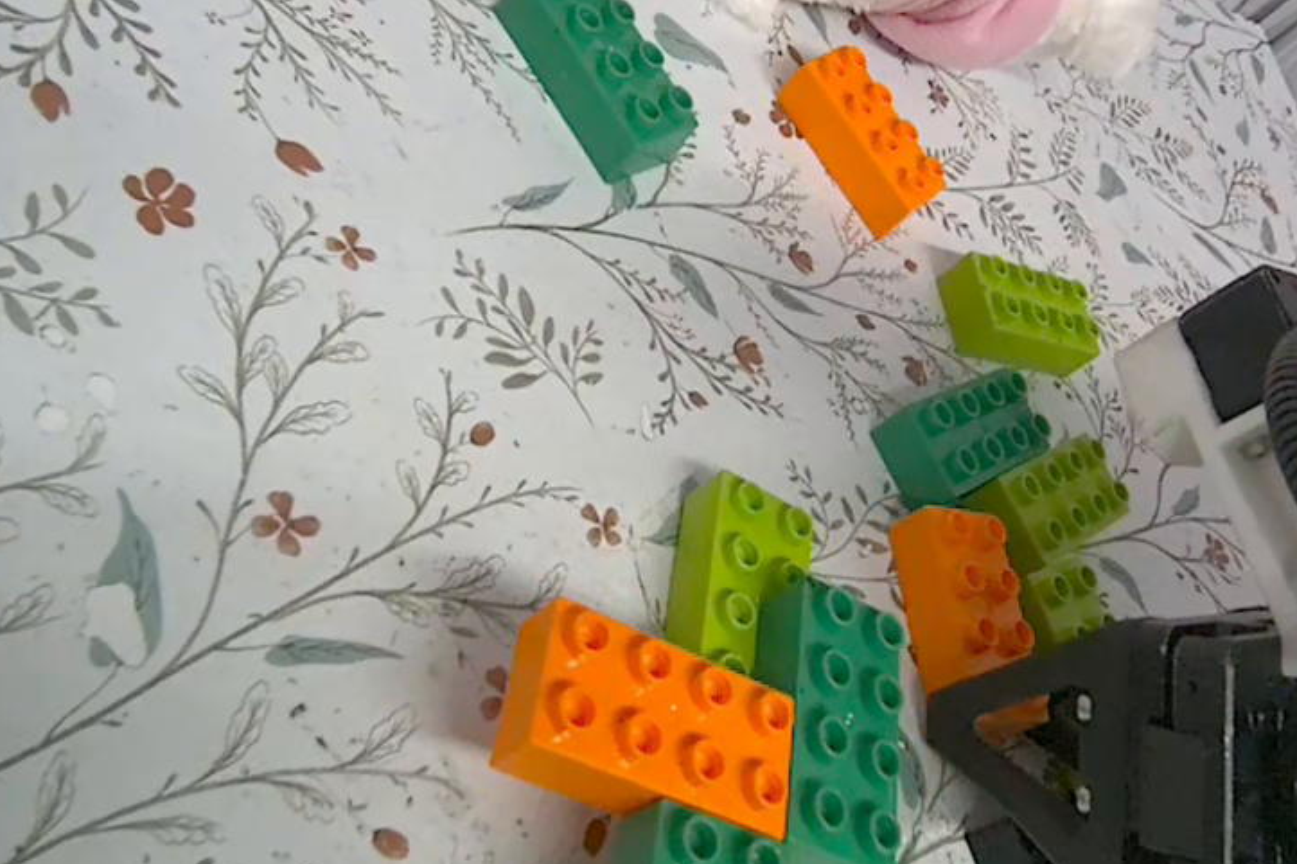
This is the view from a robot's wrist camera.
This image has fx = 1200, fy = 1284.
How far does the orange brick extend at its longest? A rough figure will do.
Answer:
I'd guess 66 millimetres.
